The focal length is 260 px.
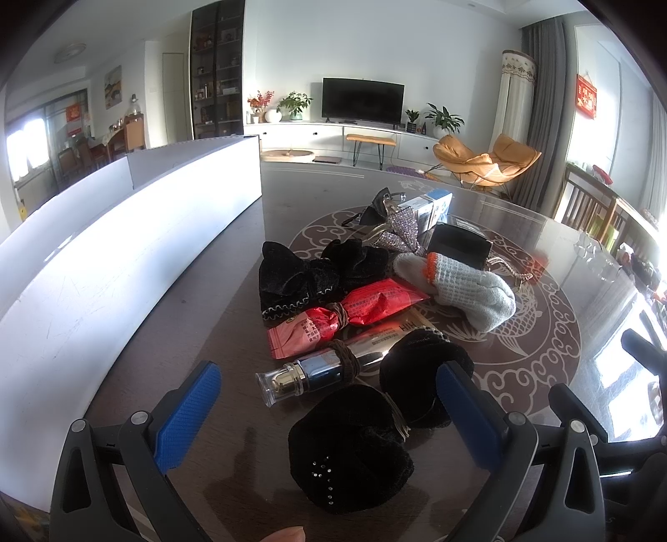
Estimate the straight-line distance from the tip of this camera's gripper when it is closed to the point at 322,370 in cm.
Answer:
1.4

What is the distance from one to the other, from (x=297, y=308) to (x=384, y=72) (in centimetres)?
310.0

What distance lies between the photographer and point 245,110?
247.7cm

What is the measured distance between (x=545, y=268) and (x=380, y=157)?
2577 mm

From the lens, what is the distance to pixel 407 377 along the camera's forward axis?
4.79 inches

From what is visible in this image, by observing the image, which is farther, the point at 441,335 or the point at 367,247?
the point at 367,247

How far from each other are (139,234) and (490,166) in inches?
78.19

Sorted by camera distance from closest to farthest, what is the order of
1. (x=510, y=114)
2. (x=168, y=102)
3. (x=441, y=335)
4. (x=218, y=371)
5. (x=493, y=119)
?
1. (x=218, y=371)
2. (x=441, y=335)
3. (x=510, y=114)
4. (x=493, y=119)
5. (x=168, y=102)

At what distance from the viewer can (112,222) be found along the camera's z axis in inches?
5.12

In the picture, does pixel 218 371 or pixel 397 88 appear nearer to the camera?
pixel 218 371

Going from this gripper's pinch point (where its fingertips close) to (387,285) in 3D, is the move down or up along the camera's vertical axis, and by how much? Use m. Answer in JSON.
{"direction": "up", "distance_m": 0.038}

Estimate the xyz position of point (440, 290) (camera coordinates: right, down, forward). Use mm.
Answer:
(92, 1, 194)

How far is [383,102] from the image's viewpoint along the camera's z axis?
86.98 inches

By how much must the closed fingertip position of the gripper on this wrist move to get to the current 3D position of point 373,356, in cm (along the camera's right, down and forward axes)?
(3.0, 0.8, 2.9)

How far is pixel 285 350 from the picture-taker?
15.4cm

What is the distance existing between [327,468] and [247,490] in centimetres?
5.3

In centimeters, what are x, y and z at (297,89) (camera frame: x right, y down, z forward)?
(-35.4, -235.3, 232.0)

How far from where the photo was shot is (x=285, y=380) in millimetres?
134

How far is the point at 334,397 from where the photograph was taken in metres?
0.12

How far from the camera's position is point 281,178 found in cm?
45.6

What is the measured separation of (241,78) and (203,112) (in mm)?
752

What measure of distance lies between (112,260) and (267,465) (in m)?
0.17

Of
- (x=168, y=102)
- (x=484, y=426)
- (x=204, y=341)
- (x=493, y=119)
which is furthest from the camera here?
(x=168, y=102)

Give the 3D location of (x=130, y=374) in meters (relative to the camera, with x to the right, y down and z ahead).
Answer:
(-0.148, 0.064, 0.144)

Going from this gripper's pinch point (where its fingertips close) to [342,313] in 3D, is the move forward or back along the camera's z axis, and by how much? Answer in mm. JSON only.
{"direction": "forward", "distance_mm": 42}

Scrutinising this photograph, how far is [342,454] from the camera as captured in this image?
0.311ft
